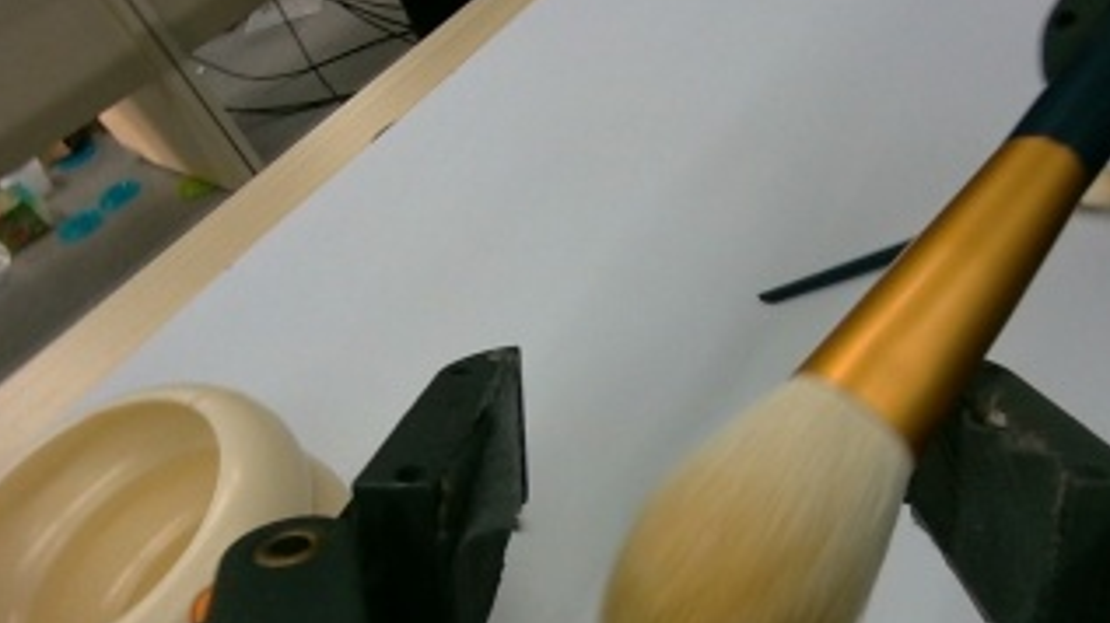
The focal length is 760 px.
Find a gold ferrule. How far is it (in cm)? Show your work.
Position in the image: (901, 351)
Edges: (915, 246), (1008, 314)
Span in the image = sqrt((1008 - 915)^2 + (314 - 246)^2) = 115 px
True span: about 1.4 cm
Depth = focal length * true span / span in the image = 760 * 1.4 / 115 = 9.3 cm
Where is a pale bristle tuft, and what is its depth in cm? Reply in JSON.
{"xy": [754, 551], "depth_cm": 7.5}
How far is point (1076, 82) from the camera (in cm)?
10.2
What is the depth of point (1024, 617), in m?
0.076
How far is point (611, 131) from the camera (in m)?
0.439
